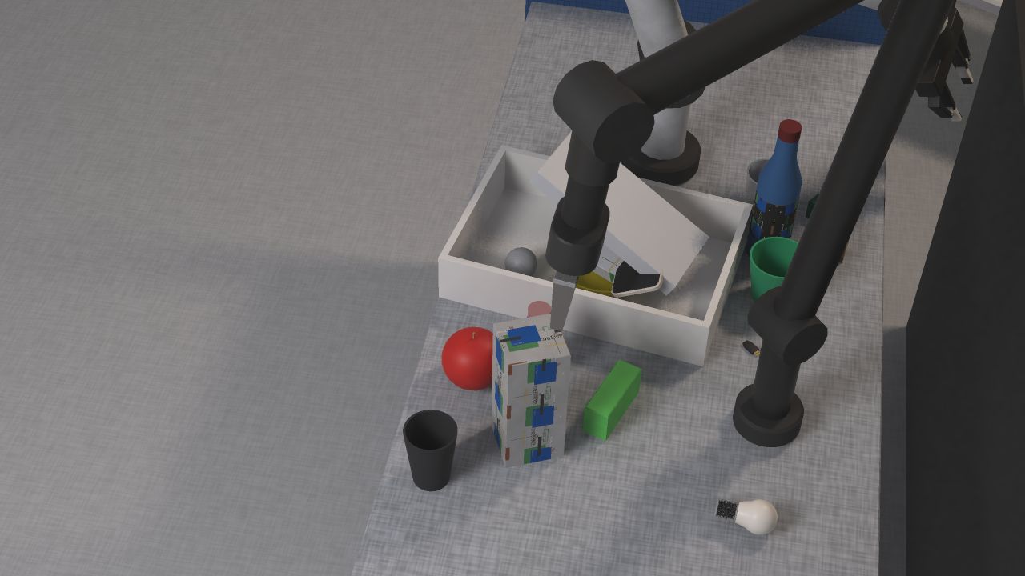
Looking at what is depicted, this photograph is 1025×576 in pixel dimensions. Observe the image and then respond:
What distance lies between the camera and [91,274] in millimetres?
3095

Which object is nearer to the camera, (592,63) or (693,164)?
(592,63)

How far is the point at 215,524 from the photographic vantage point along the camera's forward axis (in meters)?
2.66

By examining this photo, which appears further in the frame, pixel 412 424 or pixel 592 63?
pixel 412 424

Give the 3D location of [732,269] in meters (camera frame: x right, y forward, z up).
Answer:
(0.304, 2.098, 0.026)

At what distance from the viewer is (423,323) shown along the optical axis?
301.7 centimetres

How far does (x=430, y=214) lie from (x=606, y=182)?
182.3 centimetres

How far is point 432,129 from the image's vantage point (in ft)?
11.33

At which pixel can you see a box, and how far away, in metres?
(529,390), 1.814 metres

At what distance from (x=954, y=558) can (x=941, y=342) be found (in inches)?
19.50

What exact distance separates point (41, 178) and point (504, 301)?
5.271 feet

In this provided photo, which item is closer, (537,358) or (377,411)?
(537,358)

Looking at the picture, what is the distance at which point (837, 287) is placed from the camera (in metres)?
2.15

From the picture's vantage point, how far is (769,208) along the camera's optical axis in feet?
6.92

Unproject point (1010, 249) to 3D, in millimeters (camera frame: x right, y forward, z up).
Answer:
(704, 2143, 55)

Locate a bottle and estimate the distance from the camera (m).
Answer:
(777, 188), 2.083 m

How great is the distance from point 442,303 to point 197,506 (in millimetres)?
820

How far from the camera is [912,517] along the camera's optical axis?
2.63 m

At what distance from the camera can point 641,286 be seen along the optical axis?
2.04 meters
